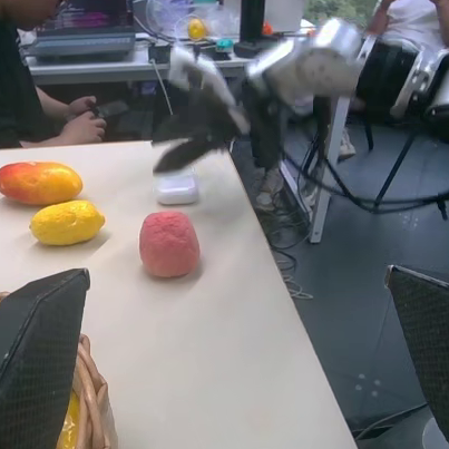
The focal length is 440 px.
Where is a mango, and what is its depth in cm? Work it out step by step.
Position in the image: (36, 184)
Edge pixels: (38, 163), (38, 204)
Size in pixels = 204 - 163 = 41 px
Physical size: about 5.4 cm
Depth = focal length * physical size / size in pixels = 440 * 5.4 / 41 = 58.0 cm
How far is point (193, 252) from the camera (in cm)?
43.2
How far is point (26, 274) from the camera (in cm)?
46.8
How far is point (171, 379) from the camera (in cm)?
35.6
